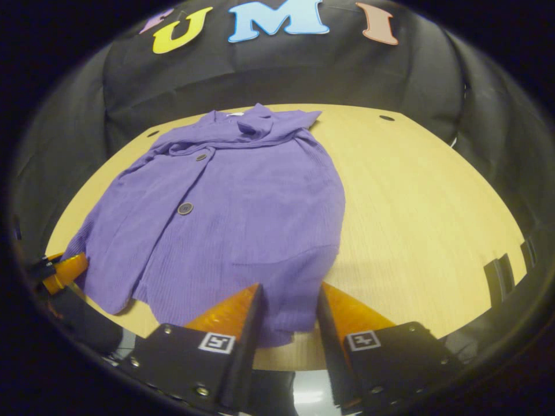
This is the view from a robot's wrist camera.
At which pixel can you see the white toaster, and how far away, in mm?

Not in view

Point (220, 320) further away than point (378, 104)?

No

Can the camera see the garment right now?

Yes

